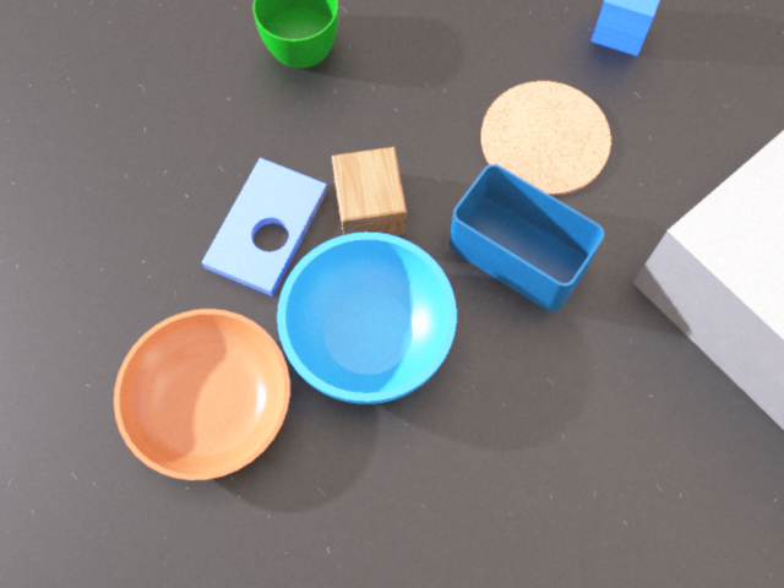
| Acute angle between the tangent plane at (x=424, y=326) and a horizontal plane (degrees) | 39 deg |
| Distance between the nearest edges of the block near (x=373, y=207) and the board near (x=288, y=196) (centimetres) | 0.6 cm |
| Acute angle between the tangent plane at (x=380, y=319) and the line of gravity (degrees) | 90 deg |
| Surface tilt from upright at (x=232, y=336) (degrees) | 43 deg |
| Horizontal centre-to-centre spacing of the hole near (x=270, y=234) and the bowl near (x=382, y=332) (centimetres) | 8.8 cm |
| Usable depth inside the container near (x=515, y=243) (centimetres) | 4.2 cm |
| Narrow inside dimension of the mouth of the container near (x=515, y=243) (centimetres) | 4.3 cm |
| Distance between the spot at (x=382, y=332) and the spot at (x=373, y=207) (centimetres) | 7.6 cm |
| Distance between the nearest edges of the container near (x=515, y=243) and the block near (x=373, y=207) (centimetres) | 2.8 cm |
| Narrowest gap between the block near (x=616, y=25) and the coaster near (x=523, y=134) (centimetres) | 4.3 cm |
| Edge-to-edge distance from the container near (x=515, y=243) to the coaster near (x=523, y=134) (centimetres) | 1.4 cm |
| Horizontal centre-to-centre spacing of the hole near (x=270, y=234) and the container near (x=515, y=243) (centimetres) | 15.7 cm |
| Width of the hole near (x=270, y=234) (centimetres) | 2.4 cm |
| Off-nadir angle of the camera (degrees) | 21 deg |
